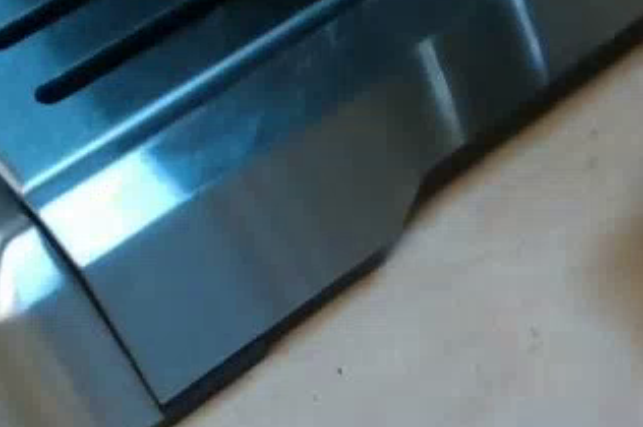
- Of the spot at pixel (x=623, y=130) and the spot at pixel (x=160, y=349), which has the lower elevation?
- the spot at pixel (x=623, y=130)
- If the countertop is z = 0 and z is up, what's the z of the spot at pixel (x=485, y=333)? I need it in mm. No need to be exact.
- around 0 mm
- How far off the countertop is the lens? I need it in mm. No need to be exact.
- around 207 mm
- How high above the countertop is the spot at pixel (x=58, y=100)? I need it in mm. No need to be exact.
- around 53 mm
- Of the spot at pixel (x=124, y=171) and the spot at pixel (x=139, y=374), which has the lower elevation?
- the spot at pixel (x=139, y=374)
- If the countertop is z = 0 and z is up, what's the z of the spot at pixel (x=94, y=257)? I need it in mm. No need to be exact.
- around 51 mm
